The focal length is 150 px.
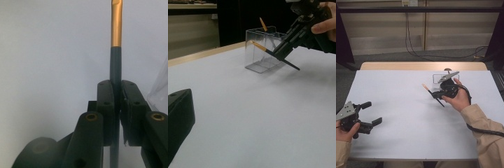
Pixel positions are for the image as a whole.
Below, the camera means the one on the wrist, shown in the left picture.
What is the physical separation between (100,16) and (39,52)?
4.11 inches

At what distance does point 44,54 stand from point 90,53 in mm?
62

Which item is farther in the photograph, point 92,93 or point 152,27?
point 152,27

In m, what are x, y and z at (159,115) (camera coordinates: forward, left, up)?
(0.067, -0.035, -0.015)

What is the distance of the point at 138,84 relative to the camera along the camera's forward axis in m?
0.17

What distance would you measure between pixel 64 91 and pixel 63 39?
3.18 inches

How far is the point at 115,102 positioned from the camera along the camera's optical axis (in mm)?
90

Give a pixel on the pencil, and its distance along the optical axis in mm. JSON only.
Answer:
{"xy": [115, 36], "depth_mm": 88}

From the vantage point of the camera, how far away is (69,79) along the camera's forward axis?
0.19 metres

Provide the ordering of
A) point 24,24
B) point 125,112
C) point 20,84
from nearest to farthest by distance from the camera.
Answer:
point 125,112, point 20,84, point 24,24

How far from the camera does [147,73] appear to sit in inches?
6.80

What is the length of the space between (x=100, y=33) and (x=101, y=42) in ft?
0.05

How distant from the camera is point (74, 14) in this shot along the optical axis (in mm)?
240

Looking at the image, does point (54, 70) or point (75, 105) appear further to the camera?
point (54, 70)

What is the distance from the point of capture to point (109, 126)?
0.07 metres

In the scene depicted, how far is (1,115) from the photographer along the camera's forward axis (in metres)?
0.18

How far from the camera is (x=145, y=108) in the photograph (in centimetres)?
7.1

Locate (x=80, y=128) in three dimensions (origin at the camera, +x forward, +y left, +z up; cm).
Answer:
(6.2, 0.1, -1.8)
